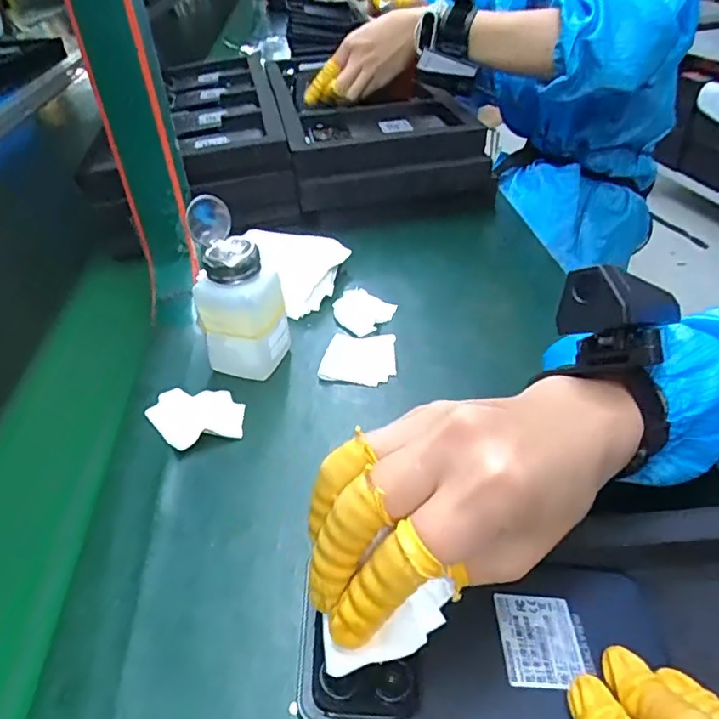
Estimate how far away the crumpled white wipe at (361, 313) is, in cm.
51.0
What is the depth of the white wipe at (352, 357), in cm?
45.7
